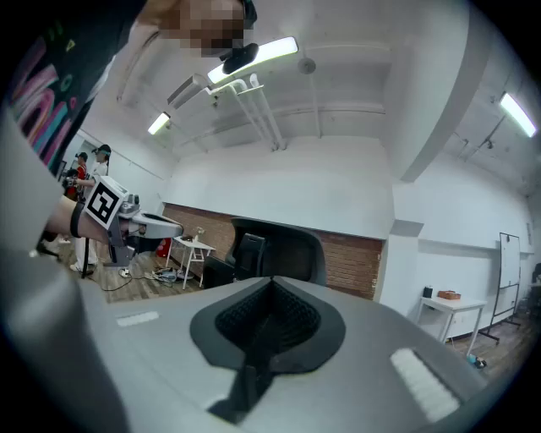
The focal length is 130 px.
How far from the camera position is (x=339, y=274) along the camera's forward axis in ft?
4.531

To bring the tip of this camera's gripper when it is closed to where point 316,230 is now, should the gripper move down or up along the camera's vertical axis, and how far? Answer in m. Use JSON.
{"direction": "down", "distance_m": 0.174}

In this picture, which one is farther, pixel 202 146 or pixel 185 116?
pixel 202 146

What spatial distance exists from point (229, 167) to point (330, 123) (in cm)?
205.1

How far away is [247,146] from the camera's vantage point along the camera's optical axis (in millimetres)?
2515

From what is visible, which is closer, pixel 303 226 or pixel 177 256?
pixel 303 226

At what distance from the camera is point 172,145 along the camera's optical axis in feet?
10.319

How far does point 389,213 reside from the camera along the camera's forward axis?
4.127 ft

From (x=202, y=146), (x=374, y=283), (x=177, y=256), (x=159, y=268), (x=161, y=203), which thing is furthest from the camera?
(x=161, y=203)

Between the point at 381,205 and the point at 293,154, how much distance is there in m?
1.527

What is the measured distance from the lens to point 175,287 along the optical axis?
153.8cm

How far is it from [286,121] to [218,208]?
6.472 feet

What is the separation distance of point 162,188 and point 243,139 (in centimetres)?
334.7

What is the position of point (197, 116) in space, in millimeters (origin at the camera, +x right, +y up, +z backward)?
(-1417, 1869, -1911)

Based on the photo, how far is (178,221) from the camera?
9.578 ft

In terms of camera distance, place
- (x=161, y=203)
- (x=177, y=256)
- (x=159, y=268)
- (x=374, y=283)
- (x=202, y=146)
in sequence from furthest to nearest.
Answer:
1. (x=161, y=203)
2. (x=202, y=146)
3. (x=177, y=256)
4. (x=159, y=268)
5. (x=374, y=283)

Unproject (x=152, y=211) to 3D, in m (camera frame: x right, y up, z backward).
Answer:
(-3.882, 0.071, -3.308)

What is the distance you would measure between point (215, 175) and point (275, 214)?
1731 millimetres

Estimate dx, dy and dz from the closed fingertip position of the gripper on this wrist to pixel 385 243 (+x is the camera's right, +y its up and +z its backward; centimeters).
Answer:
(138.3, -31.9, -111.1)

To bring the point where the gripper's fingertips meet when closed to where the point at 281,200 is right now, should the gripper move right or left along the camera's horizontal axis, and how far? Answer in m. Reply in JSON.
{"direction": "right", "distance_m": 0.169}

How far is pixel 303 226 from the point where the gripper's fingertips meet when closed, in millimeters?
1617

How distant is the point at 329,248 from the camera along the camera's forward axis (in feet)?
4.975

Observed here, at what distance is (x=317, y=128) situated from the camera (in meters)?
1.732

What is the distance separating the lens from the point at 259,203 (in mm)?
2012

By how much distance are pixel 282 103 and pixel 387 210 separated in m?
2.071

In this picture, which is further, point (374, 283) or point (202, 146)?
point (202, 146)

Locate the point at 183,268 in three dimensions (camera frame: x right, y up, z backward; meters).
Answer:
(-1.852, -1.178, -2.289)
